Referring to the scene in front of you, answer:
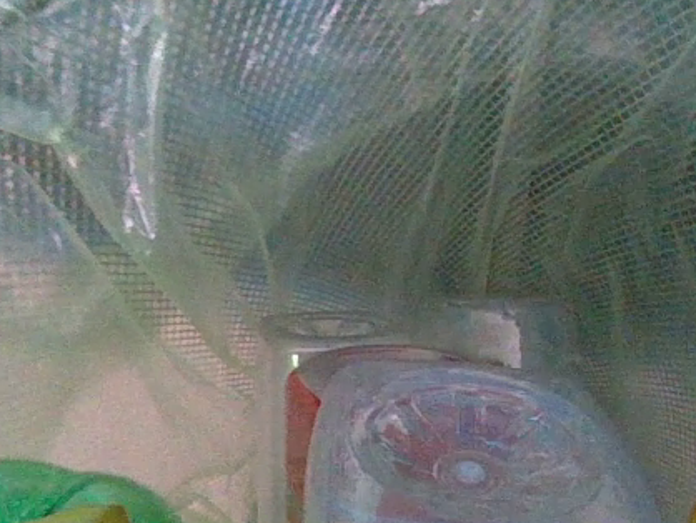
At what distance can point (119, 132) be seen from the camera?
0.566 feet

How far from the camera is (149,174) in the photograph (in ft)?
0.601

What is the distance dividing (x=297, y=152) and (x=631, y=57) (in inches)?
3.95

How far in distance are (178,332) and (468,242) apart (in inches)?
4.29

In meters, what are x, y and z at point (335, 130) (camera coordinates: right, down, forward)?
(-0.004, -0.040, 0.206)

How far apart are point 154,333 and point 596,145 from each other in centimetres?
14.6

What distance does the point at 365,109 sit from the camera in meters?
0.201

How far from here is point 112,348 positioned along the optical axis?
0.629ft

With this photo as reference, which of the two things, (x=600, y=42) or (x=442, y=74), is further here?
(x=442, y=74)

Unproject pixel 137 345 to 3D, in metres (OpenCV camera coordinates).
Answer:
(-0.063, 0.026, 0.201)

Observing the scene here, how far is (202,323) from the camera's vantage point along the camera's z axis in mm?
225

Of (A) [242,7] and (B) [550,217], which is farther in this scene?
(B) [550,217]

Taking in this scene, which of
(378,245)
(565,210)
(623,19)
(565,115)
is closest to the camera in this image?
(623,19)

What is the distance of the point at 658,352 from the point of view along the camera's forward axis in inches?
9.18

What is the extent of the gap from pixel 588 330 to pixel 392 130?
0.120m

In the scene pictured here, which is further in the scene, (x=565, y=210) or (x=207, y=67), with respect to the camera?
(x=565, y=210)

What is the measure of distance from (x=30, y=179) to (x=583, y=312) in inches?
7.80

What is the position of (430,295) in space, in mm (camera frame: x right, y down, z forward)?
(34, 14, 263)

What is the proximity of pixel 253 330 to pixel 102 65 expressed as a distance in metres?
0.113

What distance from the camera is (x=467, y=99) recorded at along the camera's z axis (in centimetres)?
19.5

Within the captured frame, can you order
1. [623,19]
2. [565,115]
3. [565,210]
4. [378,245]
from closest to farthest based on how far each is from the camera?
[623,19]
[565,115]
[565,210]
[378,245]

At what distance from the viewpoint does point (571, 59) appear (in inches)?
6.85

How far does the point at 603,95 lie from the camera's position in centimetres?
17.8
